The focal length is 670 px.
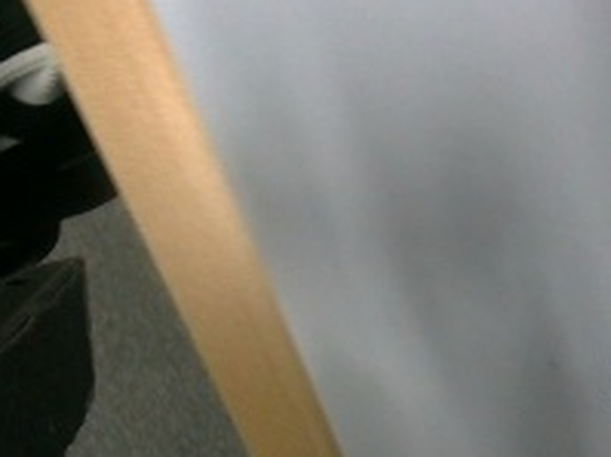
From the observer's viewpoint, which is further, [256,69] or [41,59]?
[41,59]

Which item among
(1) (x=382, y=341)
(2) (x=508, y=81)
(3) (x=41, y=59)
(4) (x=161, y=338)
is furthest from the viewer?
(4) (x=161, y=338)

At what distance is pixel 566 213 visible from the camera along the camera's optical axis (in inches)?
5.41

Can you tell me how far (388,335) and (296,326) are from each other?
2.1 centimetres

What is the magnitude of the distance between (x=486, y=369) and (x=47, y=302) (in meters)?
0.102

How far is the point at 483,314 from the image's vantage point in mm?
147

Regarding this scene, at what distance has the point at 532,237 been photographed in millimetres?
140

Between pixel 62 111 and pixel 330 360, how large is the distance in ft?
0.467

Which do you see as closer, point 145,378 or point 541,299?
point 541,299

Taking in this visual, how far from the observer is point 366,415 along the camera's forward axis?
159 mm

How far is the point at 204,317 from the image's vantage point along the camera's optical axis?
18.0cm

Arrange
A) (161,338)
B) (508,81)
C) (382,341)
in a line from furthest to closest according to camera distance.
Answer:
(161,338)
(382,341)
(508,81)

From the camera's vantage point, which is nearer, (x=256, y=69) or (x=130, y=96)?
(x=256, y=69)

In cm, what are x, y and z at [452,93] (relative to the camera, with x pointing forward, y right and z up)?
(13.4, 2.9, 2.7)

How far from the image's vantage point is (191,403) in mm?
914

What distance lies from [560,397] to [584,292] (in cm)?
2.6

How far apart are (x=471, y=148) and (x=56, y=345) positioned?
0.089 m

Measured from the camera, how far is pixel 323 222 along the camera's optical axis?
147 millimetres

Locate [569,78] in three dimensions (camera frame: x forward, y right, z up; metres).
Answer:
(0.130, 0.050, 0.028)

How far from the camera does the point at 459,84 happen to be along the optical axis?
134mm

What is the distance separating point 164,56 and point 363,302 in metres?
0.074

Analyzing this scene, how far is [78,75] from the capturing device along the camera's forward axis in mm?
166

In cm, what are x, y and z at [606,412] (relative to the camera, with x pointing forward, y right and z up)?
(14.8, 6.7, -4.1)
